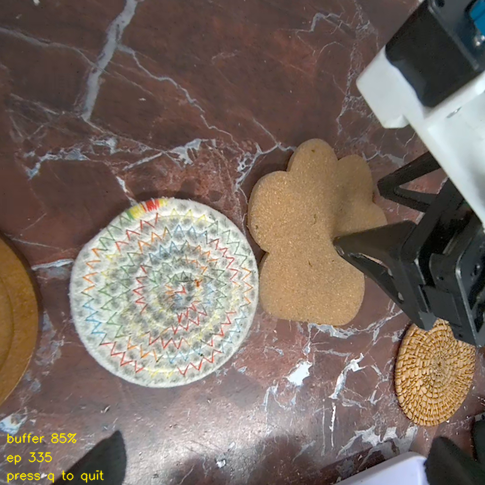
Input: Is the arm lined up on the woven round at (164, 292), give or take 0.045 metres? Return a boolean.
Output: False
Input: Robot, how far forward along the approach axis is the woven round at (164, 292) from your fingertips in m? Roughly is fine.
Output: 0.11 metres.
